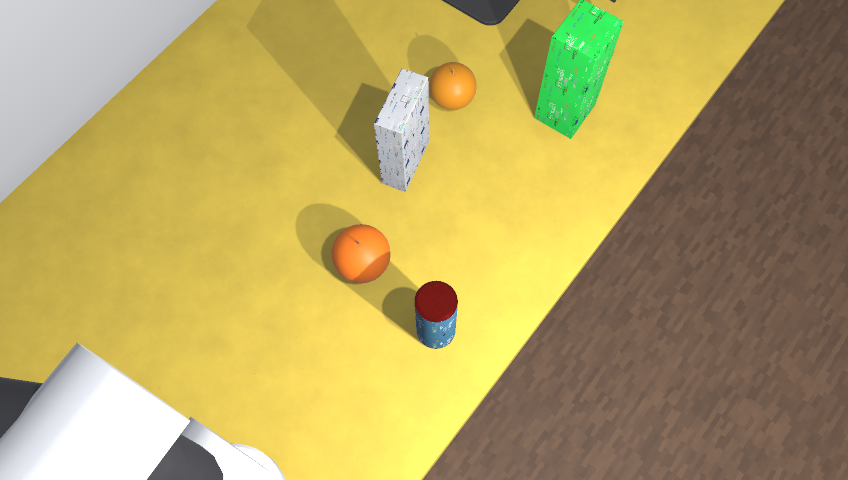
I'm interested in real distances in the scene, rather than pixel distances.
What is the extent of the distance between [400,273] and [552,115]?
32.4 cm

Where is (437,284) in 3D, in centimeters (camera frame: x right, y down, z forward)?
(1.6, 5.4, 100.0)

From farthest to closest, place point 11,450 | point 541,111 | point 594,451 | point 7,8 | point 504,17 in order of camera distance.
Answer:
1. point 594,451
2. point 504,17
3. point 541,111
4. point 7,8
5. point 11,450

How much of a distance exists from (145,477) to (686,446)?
132.1cm

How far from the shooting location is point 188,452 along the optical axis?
0.742 m

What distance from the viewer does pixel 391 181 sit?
3.874 ft

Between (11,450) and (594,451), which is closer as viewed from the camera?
(11,450)

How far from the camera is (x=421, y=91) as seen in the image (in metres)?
1.059

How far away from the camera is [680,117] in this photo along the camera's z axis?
1.238 metres

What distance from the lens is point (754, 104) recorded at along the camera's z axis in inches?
78.14

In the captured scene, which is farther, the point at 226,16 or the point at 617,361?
the point at 617,361

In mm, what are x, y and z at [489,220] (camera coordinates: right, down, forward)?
(94, -28, 1178)

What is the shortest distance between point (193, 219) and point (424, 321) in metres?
0.404

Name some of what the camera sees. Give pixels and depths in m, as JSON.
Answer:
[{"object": "box", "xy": [576, 67], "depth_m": 1.073}]

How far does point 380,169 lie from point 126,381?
0.620m

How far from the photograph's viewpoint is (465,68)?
1.205 m

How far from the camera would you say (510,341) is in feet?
3.641

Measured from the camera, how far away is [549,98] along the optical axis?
1171 mm
